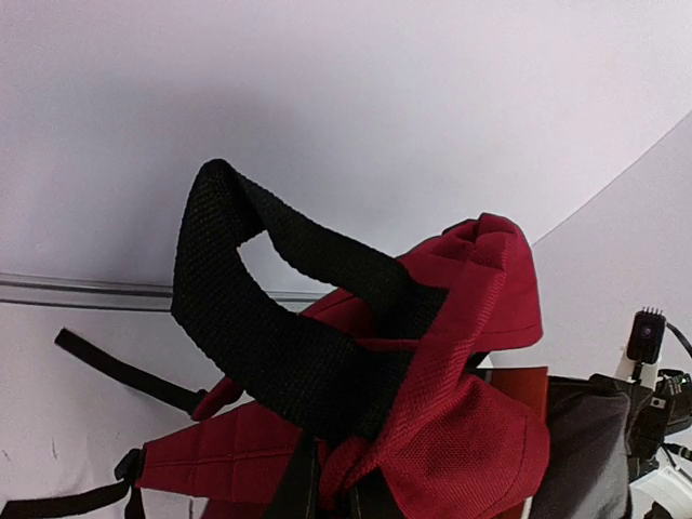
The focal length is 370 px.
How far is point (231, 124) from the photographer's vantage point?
0.342m

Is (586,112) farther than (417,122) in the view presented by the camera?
Yes

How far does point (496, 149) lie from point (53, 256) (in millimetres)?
645

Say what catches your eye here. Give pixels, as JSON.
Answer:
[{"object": "red fabric", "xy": [465, 434]}]

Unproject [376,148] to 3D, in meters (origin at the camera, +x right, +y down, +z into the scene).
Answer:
(0.048, -0.125, 0.431)

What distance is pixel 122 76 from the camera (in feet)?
0.839

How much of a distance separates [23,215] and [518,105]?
2.102 ft

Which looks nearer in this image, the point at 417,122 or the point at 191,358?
the point at 417,122

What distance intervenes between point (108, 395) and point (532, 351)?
92.2 cm

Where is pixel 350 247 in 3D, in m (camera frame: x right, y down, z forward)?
(0.004, -0.002, 0.106)

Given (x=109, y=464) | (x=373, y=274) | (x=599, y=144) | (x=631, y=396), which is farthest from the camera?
(x=599, y=144)

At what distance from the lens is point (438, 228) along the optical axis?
2.109ft

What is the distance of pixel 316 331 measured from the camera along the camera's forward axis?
0.297 ft

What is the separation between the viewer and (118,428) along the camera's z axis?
0.361 metres

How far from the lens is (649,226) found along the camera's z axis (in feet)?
2.062

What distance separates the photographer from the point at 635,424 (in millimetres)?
245

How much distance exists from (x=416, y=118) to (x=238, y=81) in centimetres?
20.9

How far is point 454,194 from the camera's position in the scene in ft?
1.850
